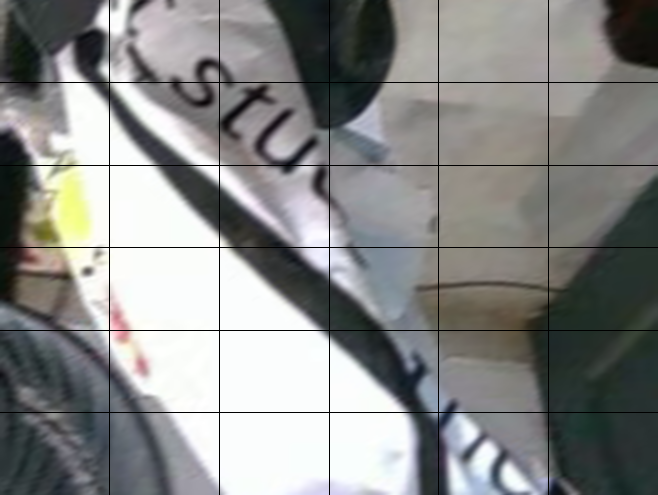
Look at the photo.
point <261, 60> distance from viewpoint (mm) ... 61
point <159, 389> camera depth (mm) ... 66
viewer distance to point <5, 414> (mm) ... 491
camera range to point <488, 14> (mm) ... 1087
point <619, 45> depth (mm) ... 580
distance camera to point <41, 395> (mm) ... 499
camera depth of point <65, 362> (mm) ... 507
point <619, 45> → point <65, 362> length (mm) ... 353
